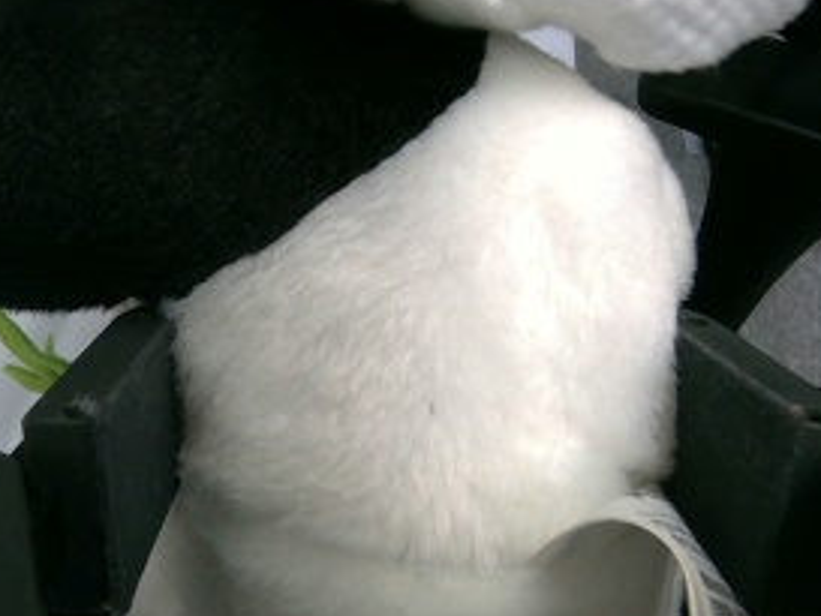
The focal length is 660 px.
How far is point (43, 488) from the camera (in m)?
0.07
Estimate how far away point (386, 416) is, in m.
0.08
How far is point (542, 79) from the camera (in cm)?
8.7
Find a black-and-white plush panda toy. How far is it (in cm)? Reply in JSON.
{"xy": [284, 154], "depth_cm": 7.8}
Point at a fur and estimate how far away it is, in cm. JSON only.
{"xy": [425, 353], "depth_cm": 7.9}
